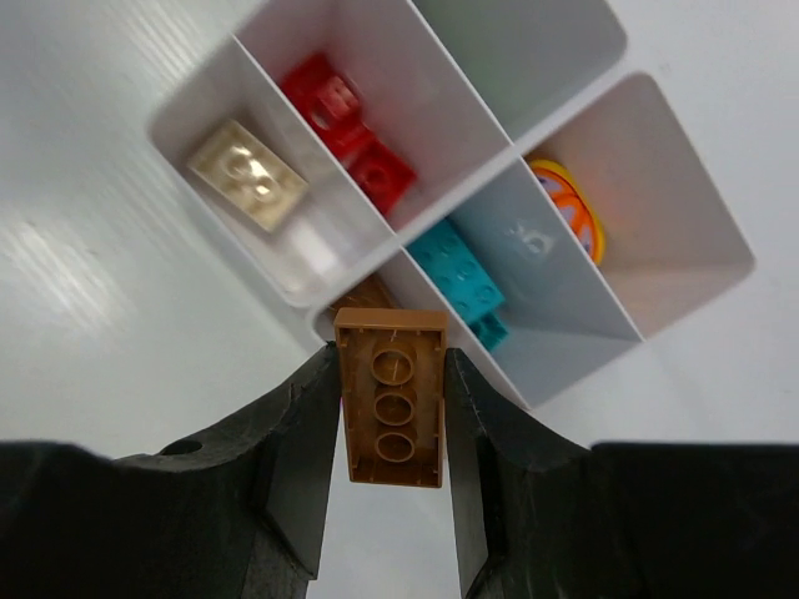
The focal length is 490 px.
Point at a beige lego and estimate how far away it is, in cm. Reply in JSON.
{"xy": [247, 175], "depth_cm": 24.1}
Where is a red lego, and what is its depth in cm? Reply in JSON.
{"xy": [351, 131], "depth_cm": 26.5}
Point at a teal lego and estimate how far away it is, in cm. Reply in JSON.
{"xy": [462, 281], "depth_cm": 25.8}
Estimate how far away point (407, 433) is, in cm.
15.1
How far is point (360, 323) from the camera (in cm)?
13.6
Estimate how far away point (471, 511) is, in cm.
7.7
